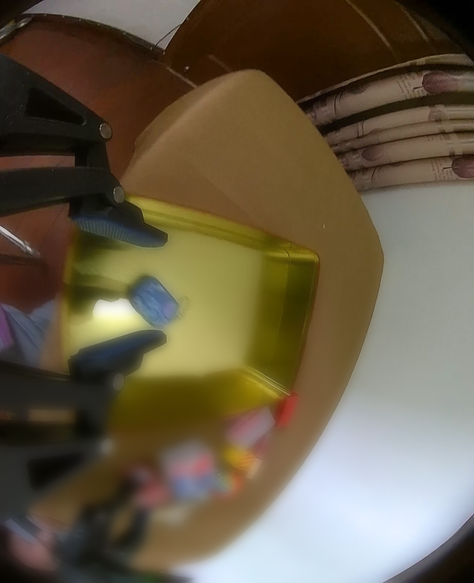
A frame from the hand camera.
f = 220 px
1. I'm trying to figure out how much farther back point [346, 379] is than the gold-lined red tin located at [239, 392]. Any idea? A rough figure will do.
About 8 in.
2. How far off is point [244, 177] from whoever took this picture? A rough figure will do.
About 9 in.
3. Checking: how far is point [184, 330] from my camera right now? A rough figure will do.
About 8 in.
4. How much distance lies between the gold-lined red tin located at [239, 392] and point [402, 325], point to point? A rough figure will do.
About 19 in.
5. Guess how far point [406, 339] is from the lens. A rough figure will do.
About 16 in.
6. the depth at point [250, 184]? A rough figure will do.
About 9 in.
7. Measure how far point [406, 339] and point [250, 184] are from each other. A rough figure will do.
About 20 in.
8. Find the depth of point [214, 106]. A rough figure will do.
About 8 in.
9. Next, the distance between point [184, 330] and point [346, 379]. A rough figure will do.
About 18 in.
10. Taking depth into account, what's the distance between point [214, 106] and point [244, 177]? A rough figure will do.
About 4 in.
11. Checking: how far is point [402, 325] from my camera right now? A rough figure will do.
About 17 in.
